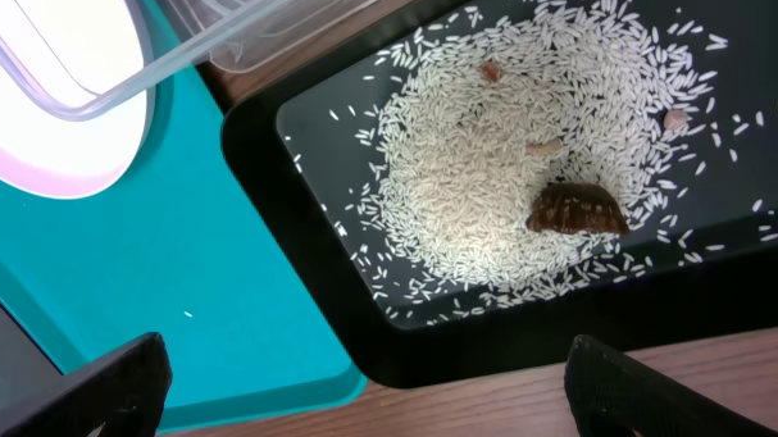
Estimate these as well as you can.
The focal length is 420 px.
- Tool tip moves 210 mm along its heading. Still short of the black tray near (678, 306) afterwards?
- Nope.
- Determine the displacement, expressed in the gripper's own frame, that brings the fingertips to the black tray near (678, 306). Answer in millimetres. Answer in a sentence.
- It's 158 mm to the right, 63 mm down and 98 mm forward in the gripper's frame.
